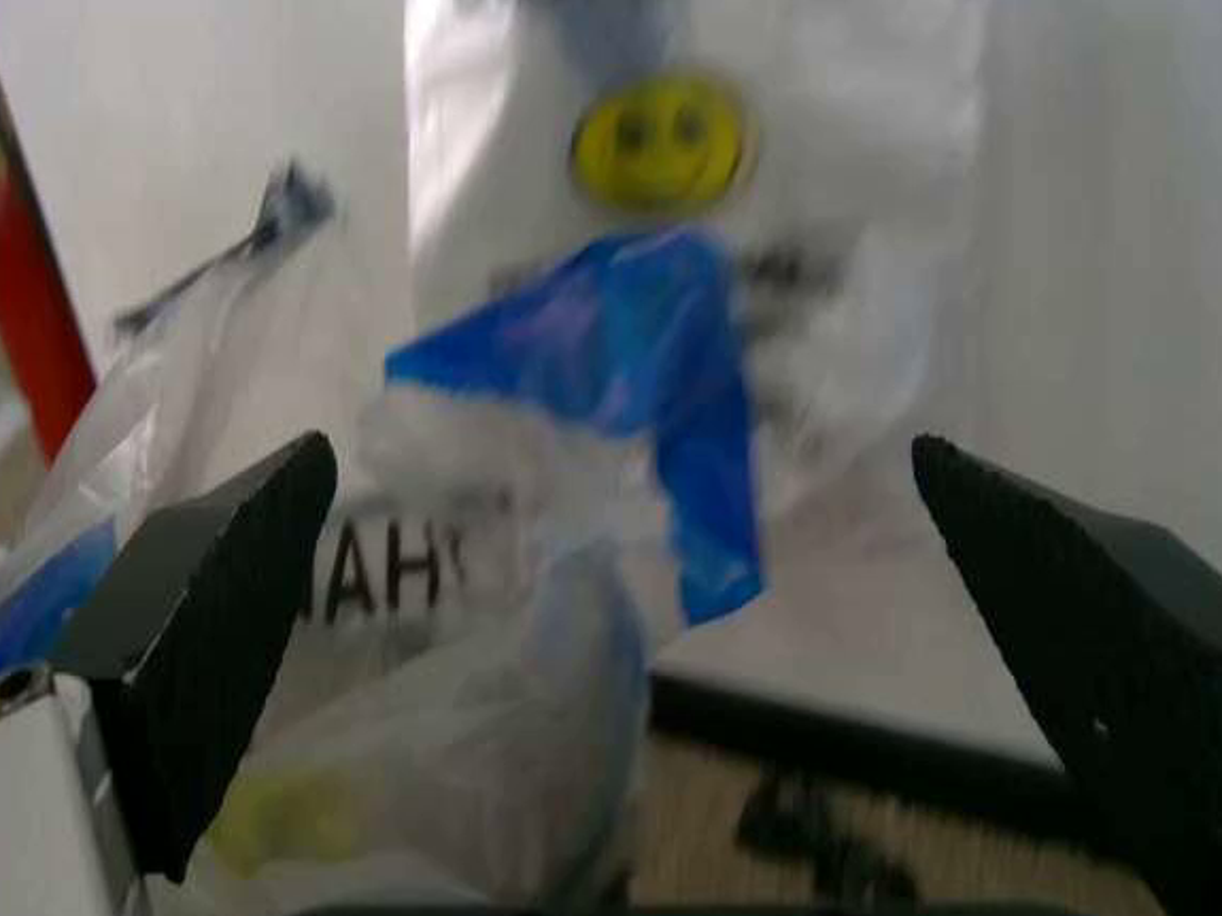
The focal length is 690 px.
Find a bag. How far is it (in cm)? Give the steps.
Pixel: (764, 86)
Edges: (411, 219), (965, 219)
Size in pixels = 965 - 411 = 554 px
Actual size ~ 29.8 cm
Depth = focal length * actual size / size in pixels = 690 * 29.8 / 554 = 37.1 cm
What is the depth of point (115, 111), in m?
0.686
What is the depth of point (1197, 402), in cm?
34.6
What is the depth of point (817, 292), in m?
0.370
